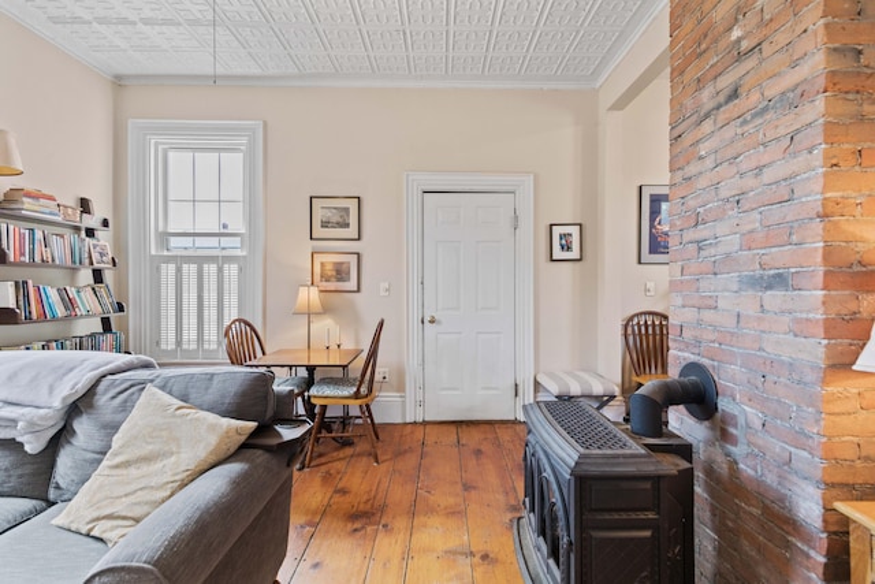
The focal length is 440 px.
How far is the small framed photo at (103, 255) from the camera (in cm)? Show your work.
Endpoints: (101, 240), (101, 267)
Actual span ≈ 20.2 cm
Span in pixels = 267 - 240 = 27 px
Depth = focal length * actual span / span in pixels = 440 * 20.2 / 27 = 329.2 cm
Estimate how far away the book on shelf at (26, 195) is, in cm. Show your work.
Endpoints: (3, 196), (56, 198)
Actual span ≈ 31.7 cm
Span in pixels = sqrt((56 - 3)^2 + (198 - 196)^2) = 53 px
Depth = focal length * actual span / span in pixels = 440 * 31.7 / 53 = 263.2 cm
